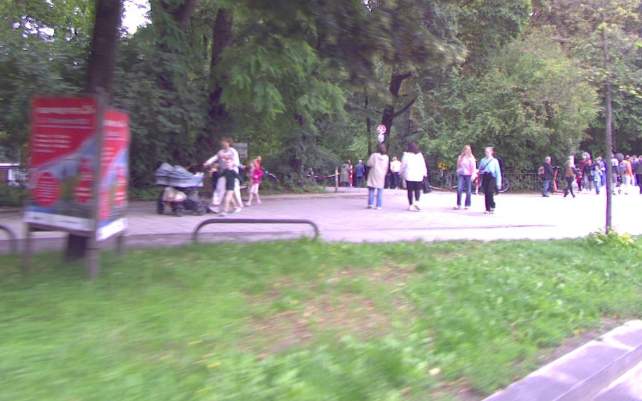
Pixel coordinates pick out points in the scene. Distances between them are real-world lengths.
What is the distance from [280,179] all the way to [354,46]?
12739 mm

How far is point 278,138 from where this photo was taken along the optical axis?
17567 millimetres

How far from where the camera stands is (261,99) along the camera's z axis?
12467 mm

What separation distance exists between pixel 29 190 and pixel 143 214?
5.39 meters

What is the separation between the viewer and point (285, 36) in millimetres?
5763

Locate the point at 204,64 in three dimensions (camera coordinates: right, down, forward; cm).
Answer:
(-320, -358, 1431)

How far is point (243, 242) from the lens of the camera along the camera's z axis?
7161mm

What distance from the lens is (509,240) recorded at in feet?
29.0

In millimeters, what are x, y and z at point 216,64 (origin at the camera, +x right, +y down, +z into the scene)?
(-2661, -3337, 13353)

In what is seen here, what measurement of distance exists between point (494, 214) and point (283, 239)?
8.25 m

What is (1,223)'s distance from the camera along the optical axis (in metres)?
5.74

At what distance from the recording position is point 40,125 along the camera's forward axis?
16.5ft

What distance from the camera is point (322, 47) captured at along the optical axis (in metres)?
5.59

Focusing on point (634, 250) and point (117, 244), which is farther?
point (634, 250)

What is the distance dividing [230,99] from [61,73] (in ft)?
13.0

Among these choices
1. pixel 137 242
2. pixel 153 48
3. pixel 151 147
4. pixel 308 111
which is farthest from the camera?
pixel 308 111

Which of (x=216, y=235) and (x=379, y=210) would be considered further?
(x=379, y=210)

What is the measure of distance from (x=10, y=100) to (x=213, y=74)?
4.83 metres

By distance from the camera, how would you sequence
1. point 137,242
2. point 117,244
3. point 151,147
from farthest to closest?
1. point 151,147
2. point 137,242
3. point 117,244

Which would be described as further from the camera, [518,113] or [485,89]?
[485,89]

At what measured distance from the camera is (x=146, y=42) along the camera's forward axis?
12.3m

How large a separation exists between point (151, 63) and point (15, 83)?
2906 mm

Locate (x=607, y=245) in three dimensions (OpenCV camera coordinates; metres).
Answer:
(4.07, 0.60, 8.24)
